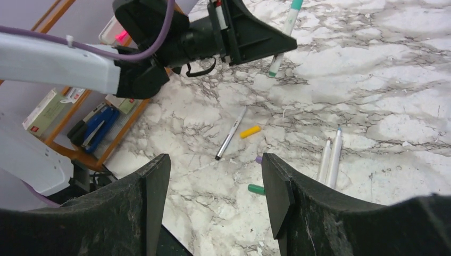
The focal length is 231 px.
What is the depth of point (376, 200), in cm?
30.8
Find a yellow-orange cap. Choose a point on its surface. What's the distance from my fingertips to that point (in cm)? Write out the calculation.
Where the fingertips would meet: pixel (216, 158), depth ~ 14.9 cm
Yellow-orange cap: pixel (250, 131), depth ~ 44.8 cm
Forward = object depth - fingertip depth = 44.8 - 14.9 = 29.9 cm
Right of the fingertips ~ 5.1 cm
Down from the fingertips ~ -1.5 cm
Total distance = sqrt(forward**2 + right**2 + down**2) = sqrt(29.9**2 + 5.1**2 + (-1.5)**2) = 30.4 cm
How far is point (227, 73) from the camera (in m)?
0.57
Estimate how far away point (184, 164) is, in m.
0.50
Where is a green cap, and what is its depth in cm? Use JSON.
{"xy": [256, 188], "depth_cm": 38.8}
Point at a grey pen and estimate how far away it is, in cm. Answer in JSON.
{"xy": [231, 133], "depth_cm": 46.8}
